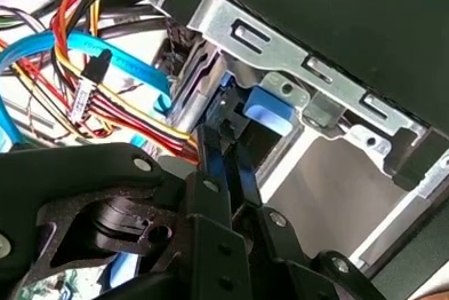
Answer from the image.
**Question:** Would you mind estimating how wide the blue rail is? Answer in millimetres. Roughly is fine.
**Answer:** My estimate is 10 millimeters.

**Question:** I need the length of the blue rail. Answer in millimetres. Roughly is fine.
**Answer:** That's around 16 millimeters.

